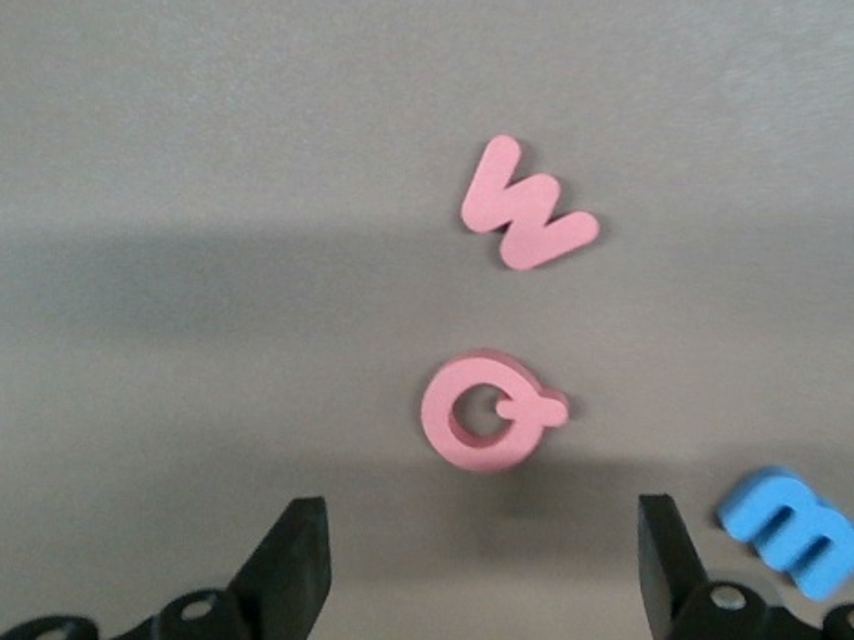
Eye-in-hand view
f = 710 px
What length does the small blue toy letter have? about 3.9cm
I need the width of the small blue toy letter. about 2.4cm
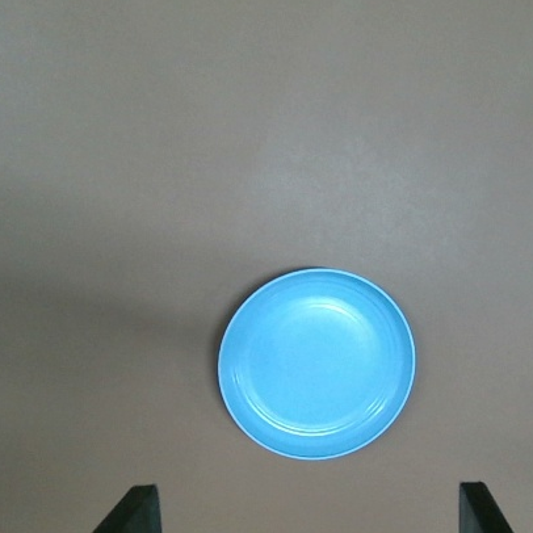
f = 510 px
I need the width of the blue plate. about 19.6cm
